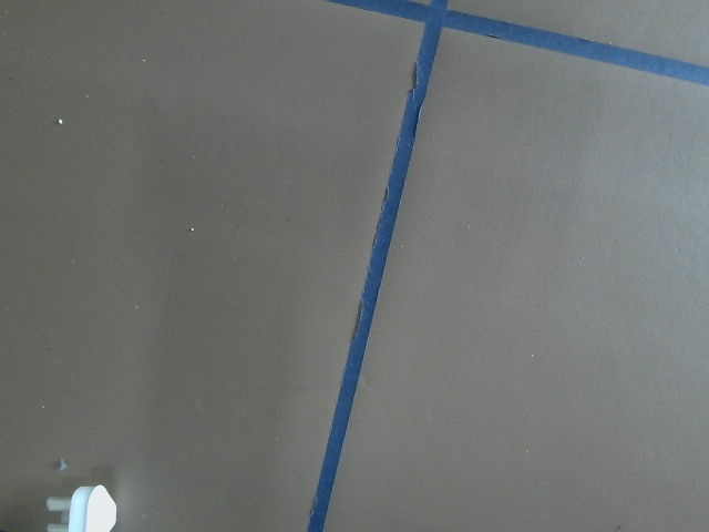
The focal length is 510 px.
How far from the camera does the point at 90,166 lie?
31.6 centimetres

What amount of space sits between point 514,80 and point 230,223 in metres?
0.190

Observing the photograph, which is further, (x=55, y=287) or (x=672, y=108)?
(x=55, y=287)

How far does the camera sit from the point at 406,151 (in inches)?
12.08

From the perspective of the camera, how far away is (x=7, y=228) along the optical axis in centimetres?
32.2

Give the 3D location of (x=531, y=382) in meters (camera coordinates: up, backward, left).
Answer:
(-0.074, -0.319, -0.109)

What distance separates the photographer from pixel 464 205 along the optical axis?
30.9 cm

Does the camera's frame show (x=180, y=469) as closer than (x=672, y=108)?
No

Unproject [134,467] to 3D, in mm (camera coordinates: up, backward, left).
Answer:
(-133, -336, 145)

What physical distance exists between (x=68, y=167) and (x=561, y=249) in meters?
0.306

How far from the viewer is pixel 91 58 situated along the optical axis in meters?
0.309

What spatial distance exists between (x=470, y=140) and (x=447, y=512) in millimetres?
236

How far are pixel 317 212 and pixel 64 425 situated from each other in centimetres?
21.8

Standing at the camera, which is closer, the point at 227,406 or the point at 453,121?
the point at 453,121

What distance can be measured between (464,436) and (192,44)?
0.293 m

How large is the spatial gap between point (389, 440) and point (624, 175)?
21.6 centimetres

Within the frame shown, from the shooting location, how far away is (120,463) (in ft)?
1.104

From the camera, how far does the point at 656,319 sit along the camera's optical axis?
312 mm

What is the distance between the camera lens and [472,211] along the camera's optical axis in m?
0.309

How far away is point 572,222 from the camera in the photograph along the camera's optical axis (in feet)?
1.008

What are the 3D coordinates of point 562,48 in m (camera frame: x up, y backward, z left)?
(0.125, -0.297, -0.120)
